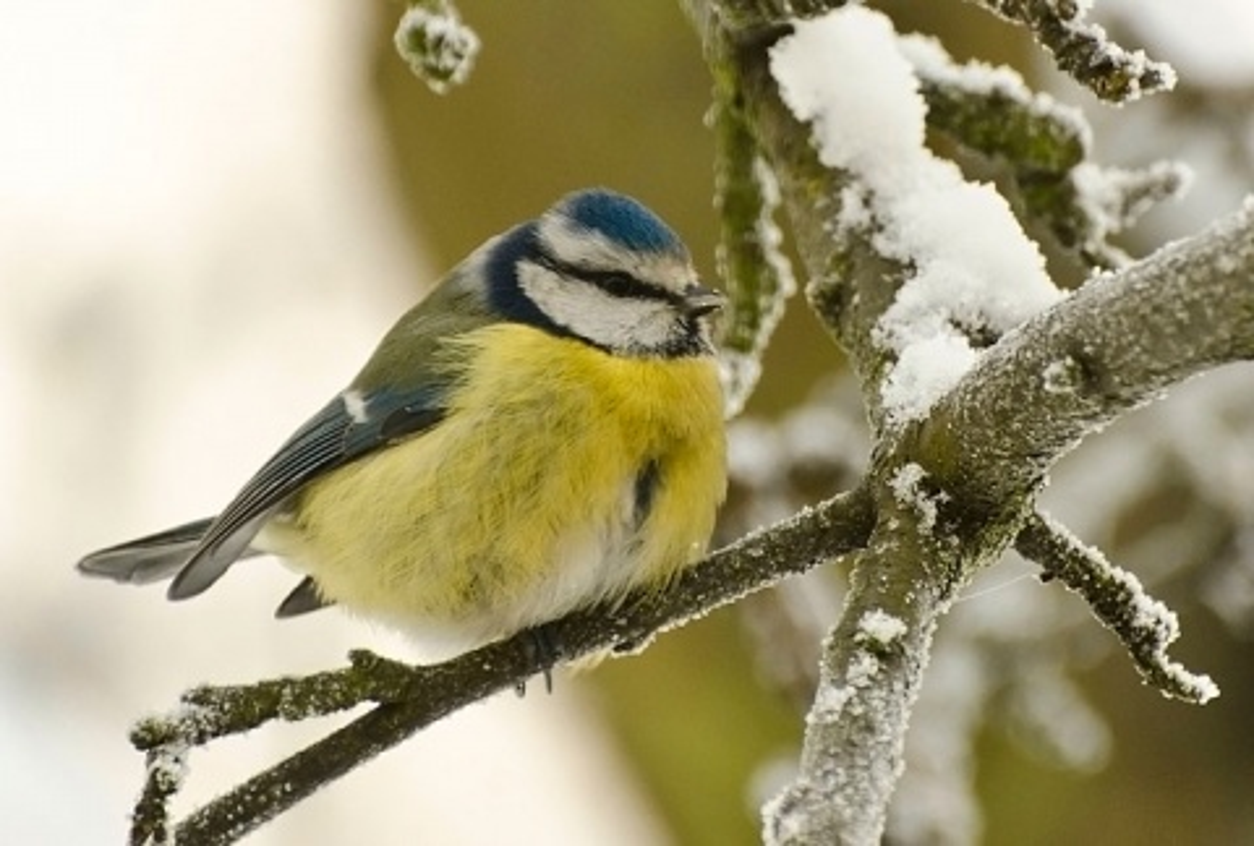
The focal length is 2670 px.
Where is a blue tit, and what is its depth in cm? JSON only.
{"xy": [497, 447], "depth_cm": 39.3}
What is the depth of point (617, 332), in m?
0.42
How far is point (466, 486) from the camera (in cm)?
39.1
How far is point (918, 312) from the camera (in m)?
0.35
